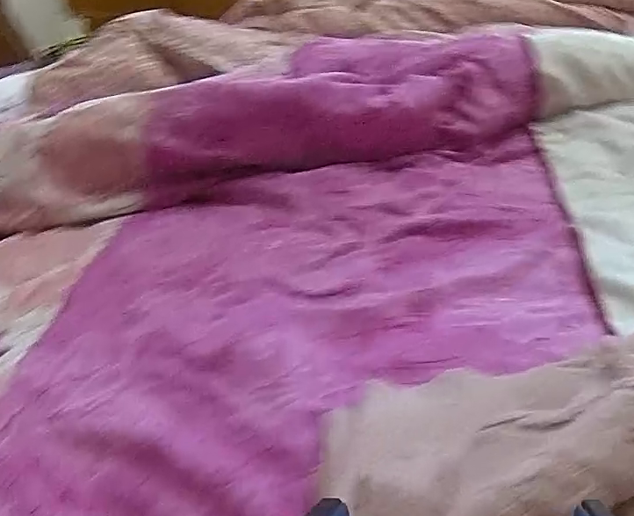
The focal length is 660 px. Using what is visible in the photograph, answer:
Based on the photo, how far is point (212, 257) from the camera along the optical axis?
528mm

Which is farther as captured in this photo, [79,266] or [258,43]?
[258,43]

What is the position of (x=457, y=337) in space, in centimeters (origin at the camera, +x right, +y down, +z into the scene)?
(8.5, 4.8, 39.2)

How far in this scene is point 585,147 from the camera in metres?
0.581

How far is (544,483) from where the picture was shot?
7.58 inches

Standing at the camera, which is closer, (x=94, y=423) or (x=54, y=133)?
(x=94, y=423)

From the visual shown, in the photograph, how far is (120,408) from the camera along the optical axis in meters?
0.376

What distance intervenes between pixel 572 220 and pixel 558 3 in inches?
22.50

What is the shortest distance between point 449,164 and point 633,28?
0.355m

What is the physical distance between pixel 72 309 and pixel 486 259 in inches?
12.76

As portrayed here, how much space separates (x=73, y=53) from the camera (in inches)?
34.53

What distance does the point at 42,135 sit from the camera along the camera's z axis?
0.636 metres

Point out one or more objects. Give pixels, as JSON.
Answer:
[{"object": "pink knit garment", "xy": [546, 443]}]

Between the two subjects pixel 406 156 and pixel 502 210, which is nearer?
pixel 502 210

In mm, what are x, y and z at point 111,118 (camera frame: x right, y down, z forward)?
(-204, -139, 615)

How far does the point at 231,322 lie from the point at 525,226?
0.236 m

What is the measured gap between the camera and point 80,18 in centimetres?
199.9

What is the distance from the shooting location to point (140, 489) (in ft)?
1.029
